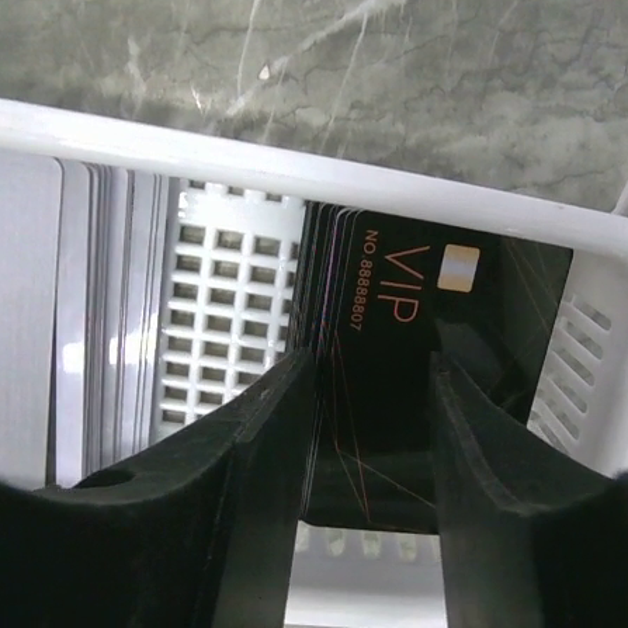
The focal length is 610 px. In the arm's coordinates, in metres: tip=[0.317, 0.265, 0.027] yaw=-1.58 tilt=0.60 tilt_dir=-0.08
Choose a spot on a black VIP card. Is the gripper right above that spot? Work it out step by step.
Black VIP card: pixel (422, 290)
Where the gripper would land: (366, 359)
Offset right in the picture ≈ 0.013 m
Offset up in the picture ≈ 0.018 m
Picture right, in the arm's axes = (cos(yaw), sin(yaw)) = (cos(-1.58), sin(-1.58)) = (-0.009, -1.000)
Picture up, in the arm's axes = (-sin(yaw), cos(yaw)) = (1.000, -0.009)
Move = offset right × picture right + offset up × picture up = 0.013 × (-0.009, -1.000) + 0.018 × (1.000, -0.009) = (0.018, -0.013) m
Target = tip + move = (0.317, 0.265) + (0.018, -0.013) = (0.335, 0.252) m
Length of the move = √(0.018² + (-0.013)²) = 0.022 m
Lined up (within 0.02 m)? 0.022 ≥ 0.02, so no
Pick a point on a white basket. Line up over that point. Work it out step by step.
White basket: pixel (364, 572)
Where the gripper would land: (366, 359)
Offset right in the picture ≈ -0.002 m
Offset up in the picture ≈ -0.049 m
Picture right, in the arm's axes = (cos(yaw), sin(yaw)) = (cos(-1.58), sin(-1.58)) = (-0.009, -1.000)
Picture up, in the arm's axes = (-sin(yaw), cos(yaw)) = (1.000, -0.009)
Move = offset right × picture right + offset up × picture up = -0.002 × (-0.009, -1.000) + (-0.049) × (1.000, -0.009) = (-0.049, 0.002) m
Target = tip + move = (0.317, 0.265) + (-0.049, 0.002) = (0.268, 0.267) m
Length of the move = √((-0.049)² + 0.002²) = 0.049 m
Lined up before moving (within 0.02 m)? 0.049 ≥ 0.02, so no
